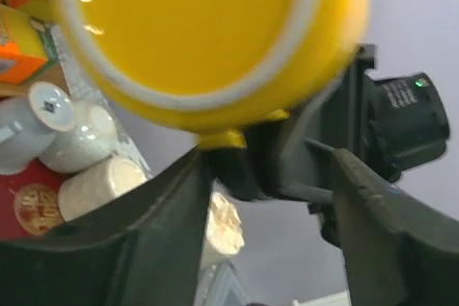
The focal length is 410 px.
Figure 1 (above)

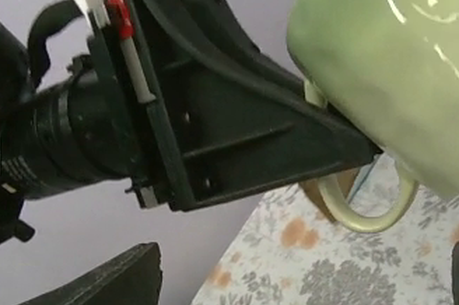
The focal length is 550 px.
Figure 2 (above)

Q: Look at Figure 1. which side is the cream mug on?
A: left
